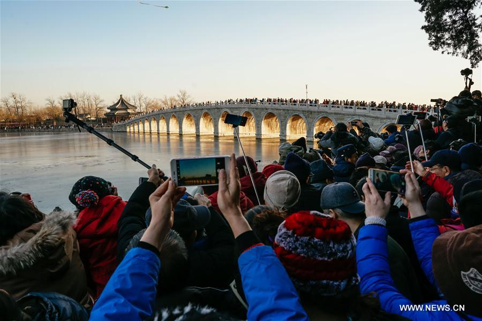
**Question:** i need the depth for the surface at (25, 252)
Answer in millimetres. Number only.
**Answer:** 1356

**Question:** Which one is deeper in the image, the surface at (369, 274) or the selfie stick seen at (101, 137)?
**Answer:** selfie stick seen at (101, 137)

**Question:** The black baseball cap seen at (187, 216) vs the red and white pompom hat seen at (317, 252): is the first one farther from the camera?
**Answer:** yes

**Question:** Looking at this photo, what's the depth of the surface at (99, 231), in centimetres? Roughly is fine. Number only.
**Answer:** 187

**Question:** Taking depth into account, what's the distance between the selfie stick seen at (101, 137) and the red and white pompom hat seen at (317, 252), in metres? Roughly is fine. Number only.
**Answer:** 1.99

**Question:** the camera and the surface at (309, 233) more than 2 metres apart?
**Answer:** no

